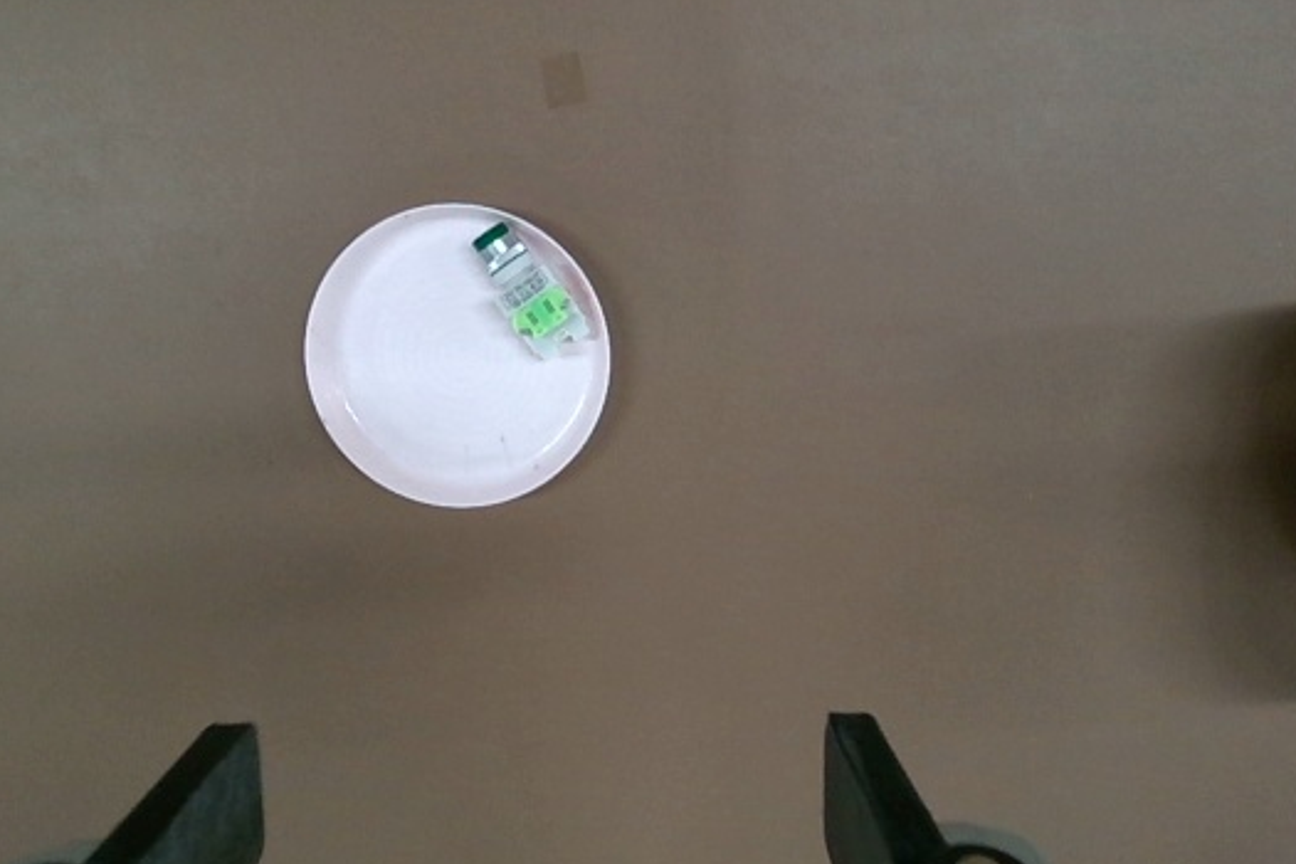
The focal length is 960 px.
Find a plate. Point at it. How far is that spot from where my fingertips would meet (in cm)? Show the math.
Where the fingertips would meet: pixel (549, 737), depth: about 16.4 cm
Plate: pixel (435, 401), depth: about 59.4 cm
Ahead = object depth - fingertip depth = 59.4 - 16.4 = 43.0 cm
Right of the fingertips: about -9.8 cm
Down from the fingertips: about -4.7 cm
Straight-line distance = sqrt(ahead^2 + right^2 + down^2) = sqrt(43.0^2 + (-9.8)^2 + (-4.7)^2) = 44.4 cm
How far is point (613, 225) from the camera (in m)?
0.57
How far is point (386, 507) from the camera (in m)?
0.61
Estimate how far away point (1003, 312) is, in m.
0.57
